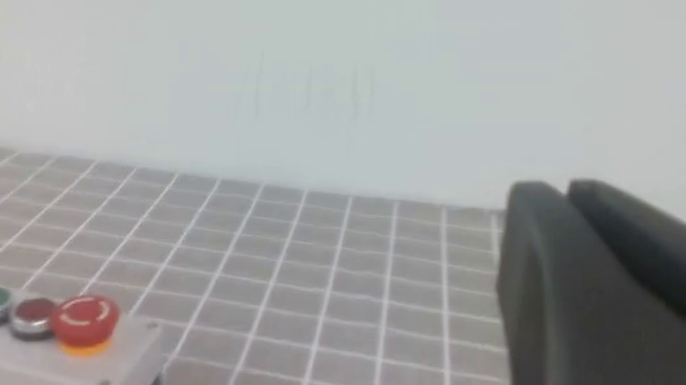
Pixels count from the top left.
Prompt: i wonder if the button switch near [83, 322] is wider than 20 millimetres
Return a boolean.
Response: True

